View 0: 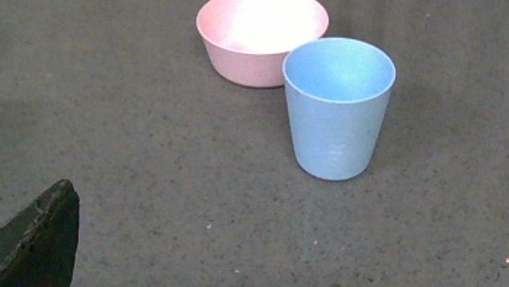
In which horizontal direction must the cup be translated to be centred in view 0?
Left.
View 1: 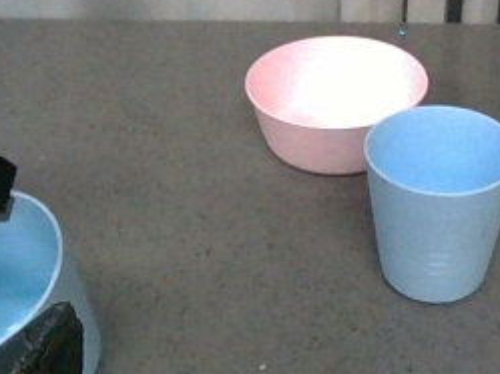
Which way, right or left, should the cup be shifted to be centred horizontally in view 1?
Left.
